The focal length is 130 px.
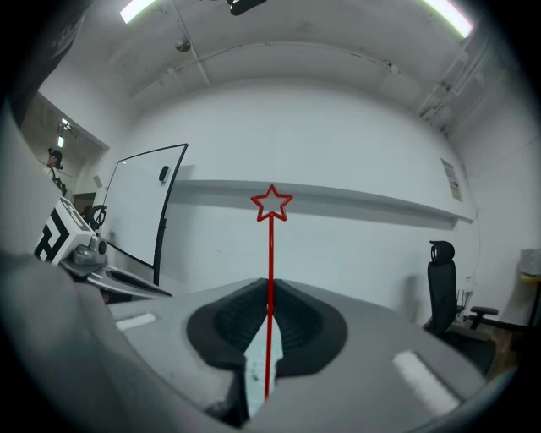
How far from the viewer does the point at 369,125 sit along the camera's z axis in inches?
36.10

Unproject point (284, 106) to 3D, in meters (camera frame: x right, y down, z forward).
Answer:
(0.125, -1.061, 1.016)

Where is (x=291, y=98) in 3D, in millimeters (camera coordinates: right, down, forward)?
(203, -1211, 1043)

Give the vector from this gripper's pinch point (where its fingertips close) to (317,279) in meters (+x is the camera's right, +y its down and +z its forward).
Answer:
(0.335, 0.408, 0.724)

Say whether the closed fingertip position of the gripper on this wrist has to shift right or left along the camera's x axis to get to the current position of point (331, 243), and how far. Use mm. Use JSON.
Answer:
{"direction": "right", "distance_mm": 451}

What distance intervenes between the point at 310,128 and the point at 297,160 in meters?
0.373

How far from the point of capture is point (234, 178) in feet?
2.828

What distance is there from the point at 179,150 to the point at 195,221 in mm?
587

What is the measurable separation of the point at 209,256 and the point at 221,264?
0.116 m

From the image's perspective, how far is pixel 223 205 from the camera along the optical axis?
0.992 metres

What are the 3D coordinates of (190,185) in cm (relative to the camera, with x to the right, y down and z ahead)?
(-70.8, -25.9, 99.3)

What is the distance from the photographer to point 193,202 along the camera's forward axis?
1.019 metres

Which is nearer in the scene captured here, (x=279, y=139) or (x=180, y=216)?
(x=279, y=139)

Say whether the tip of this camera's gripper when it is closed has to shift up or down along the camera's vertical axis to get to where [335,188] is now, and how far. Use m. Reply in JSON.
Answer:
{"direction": "up", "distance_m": 0.235}

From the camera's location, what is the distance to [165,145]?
1047mm

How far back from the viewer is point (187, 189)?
104.8 cm

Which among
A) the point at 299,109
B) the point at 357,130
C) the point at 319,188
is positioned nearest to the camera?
the point at 319,188

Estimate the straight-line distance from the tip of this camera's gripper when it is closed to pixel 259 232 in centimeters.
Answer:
83.4

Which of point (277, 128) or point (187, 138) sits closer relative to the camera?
point (277, 128)

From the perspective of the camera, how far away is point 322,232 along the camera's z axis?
903 millimetres

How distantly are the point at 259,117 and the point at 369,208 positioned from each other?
1.259m

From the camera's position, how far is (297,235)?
2.986ft

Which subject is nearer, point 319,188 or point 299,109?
point 319,188

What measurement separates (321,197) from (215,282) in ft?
3.466

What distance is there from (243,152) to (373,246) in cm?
125.5

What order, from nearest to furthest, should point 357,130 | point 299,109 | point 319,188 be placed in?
point 319,188 → point 357,130 → point 299,109

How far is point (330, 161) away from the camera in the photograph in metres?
0.845
